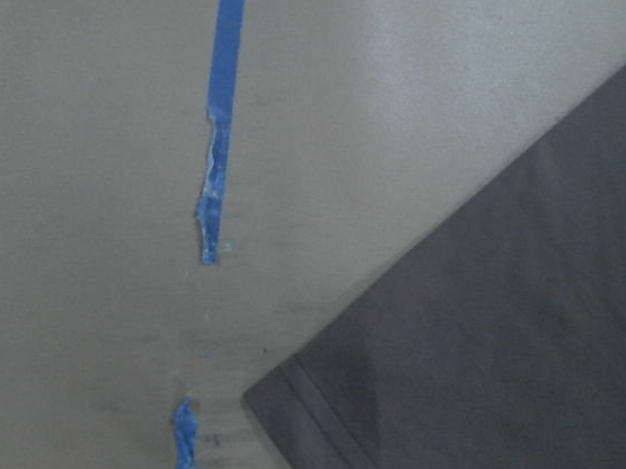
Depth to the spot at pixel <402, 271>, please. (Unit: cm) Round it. Depth: 20 centimeters.
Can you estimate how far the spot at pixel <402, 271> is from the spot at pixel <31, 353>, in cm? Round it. Around 13 centimeters, point to point.
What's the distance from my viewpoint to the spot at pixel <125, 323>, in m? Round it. About 0.18 meters.
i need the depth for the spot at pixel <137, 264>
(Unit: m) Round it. It's 0.19 meters away.
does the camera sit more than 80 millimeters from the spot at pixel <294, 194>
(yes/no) Yes.
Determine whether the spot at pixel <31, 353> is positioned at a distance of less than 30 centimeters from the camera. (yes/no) Yes.
